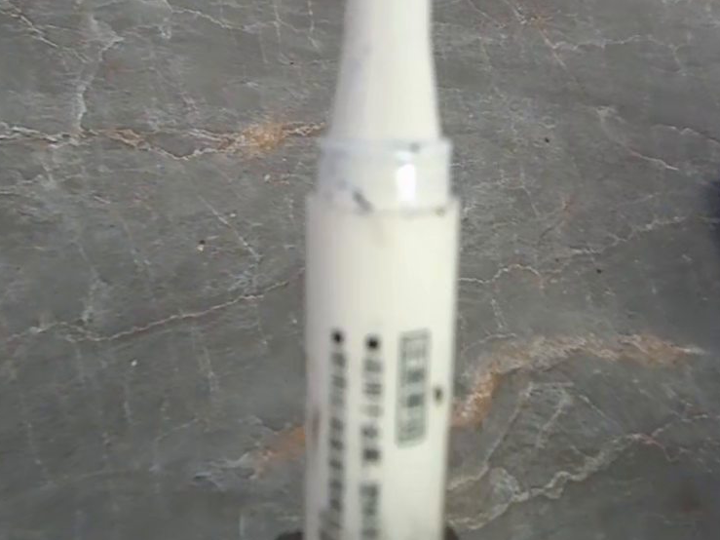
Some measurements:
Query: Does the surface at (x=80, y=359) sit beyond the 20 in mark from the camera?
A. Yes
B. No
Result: B
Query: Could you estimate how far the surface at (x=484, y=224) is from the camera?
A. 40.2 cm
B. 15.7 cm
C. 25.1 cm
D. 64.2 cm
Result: C
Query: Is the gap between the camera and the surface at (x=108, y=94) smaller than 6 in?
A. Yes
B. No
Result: B
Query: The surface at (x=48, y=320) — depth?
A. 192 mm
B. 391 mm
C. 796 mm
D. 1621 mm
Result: A
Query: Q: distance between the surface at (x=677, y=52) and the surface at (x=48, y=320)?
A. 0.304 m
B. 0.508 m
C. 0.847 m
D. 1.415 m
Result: A
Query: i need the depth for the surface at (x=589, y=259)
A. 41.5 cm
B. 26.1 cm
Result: B
